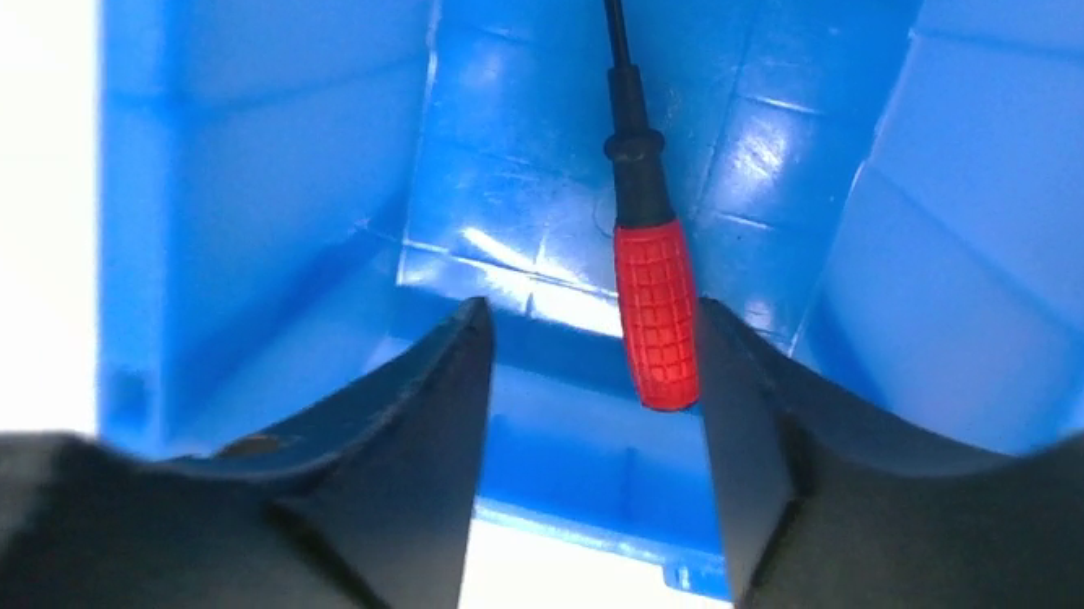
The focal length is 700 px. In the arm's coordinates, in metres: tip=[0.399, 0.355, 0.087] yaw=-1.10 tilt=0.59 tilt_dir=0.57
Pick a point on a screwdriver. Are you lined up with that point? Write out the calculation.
Screwdriver: pixel (655, 293)
Going straight down, the gripper lands at: (611, 233)
Offset right in the image ≈ 0.012 m
Offset up in the image ≈ -0.015 m
Image right, in the arm's axes = (cos(yaw), sin(yaw)) = (cos(-1.10), sin(-1.10)) = (0.454, -0.891)
Image up, in the arm's axes = (-sin(yaw), cos(yaw)) = (0.891, 0.454)
Move = offset right · image right + offset up · image up = 0.012 · (0.454, -0.891) + (-0.015) · (0.891, 0.454) = (-0.008, -0.018) m
Goal = tip + move = (0.399, 0.355) + (-0.008, -0.018) = (0.391, 0.337) m
Distance to move = √((-0.008)² + (-0.018)²) = 0.01970 m
Lined up (within 0.02 m)? 0.01970 < 0.02, so yes
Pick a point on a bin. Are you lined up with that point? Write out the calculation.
Bin: pixel (962, 15)
Going straight down, the gripper lands at: (611, 233)
Offset right in the image ≈ 0.083 m
Offset up in the image ≈ 0.060 m
Image right, in the arm's axes = (cos(yaw), sin(yaw)) = (cos(-1.10), sin(-1.10)) = (0.454, -0.891)
Image up, in the arm's axes = (-sin(yaw), cos(yaw)) = (0.891, 0.454)
Move = offset right · image right + offset up · image up = 0.083 · (0.454, -0.891) + 0.060 · (0.891, 0.454) = (0.091, -0.047) m
Goal = tip + move = (0.399, 0.355) + (0.091, -0.047) = (0.490, 0.308) m
Distance to move = √(0.091² + (-0.047)²) = 0.102 m
Lined up (within 0.02 m)? 0.102 ≥ 0.02, so no
